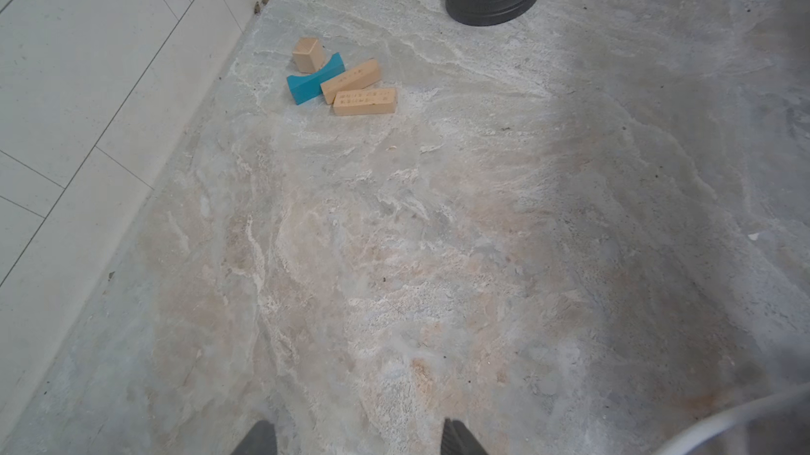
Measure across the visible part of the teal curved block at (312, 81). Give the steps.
Actual span ≈ 7.5 cm
Edge pixels: (291, 92), (344, 65)
Span in pixels = √((344 - 291)² + (92 - 65)²) = 59 px
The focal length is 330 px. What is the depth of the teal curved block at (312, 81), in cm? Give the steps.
Distance = focal length × actual span / span in pixels = 330 × 7.5 / 59 = 41.9 cm
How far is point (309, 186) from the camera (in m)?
0.37
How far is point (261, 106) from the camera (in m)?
0.45
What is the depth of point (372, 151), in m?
0.37
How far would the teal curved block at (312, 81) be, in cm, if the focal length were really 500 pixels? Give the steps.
Distance = focal length × actual span / span in pixels = 500 × 7.5 / 59 = 63.6 cm
